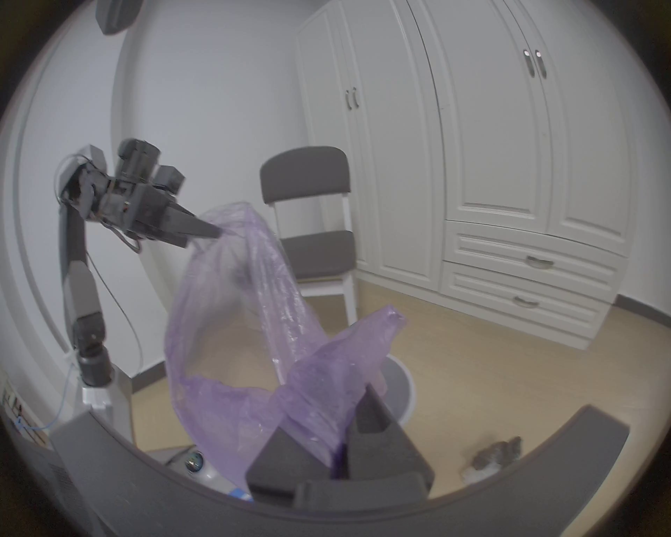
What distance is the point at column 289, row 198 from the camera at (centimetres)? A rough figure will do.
Approximately 73 centimetres.

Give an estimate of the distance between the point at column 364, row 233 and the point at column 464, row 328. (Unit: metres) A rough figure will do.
Approximately 0.71 metres.

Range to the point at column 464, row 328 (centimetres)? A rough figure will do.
Approximately 69 centimetres.

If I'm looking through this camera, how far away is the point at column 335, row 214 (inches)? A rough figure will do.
Approximately 44 inches.

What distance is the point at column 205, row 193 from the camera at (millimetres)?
Approximately 827 millimetres.

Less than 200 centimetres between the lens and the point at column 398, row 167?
Yes.

